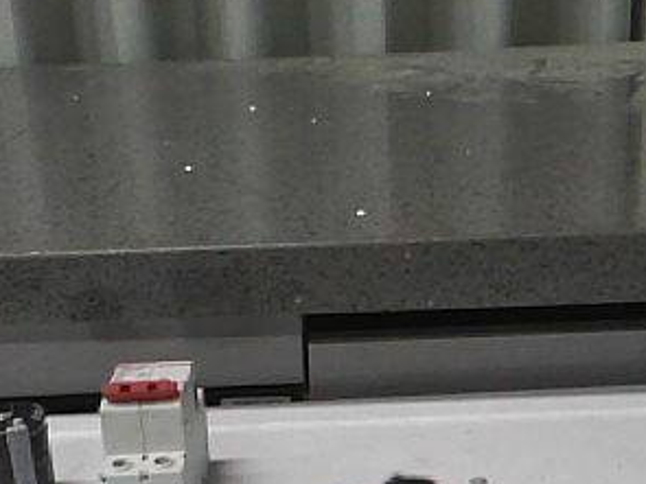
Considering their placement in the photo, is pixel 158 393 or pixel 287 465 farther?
pixel 287 465

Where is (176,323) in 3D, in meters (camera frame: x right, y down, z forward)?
(-0.078, 0.043, 0.574)

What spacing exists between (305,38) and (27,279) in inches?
23.18

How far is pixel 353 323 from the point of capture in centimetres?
58.1

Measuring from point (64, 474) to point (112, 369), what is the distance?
0.074m

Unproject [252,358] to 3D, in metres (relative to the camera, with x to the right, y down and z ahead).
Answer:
(-0.038, 0.063, 0.582)

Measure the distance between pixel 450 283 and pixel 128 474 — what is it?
0.190 metres

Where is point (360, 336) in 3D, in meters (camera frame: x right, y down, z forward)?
(0.020, 0.050, 0.575)

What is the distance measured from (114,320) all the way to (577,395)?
0.247m

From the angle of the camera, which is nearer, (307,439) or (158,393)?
(158,393)

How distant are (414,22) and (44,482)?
0.691m

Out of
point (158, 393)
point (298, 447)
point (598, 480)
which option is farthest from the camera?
point (298, 447)

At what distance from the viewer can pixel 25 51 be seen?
107.7cm

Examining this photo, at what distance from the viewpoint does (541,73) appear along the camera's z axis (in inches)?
36.52

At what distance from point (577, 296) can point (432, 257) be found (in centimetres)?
7.8

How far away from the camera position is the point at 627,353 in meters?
0.570

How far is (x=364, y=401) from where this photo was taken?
581mm

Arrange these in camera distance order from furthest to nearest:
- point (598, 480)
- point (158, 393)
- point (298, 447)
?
1. point (298, 447)
2. point (598, 480)
3. point (158, 393)

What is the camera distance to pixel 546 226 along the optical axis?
0.550m

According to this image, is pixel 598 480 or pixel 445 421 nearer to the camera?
pixel 598 480

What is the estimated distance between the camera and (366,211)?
0.589 metres

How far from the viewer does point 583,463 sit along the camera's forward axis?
0.508 m

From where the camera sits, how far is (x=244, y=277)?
548 mm
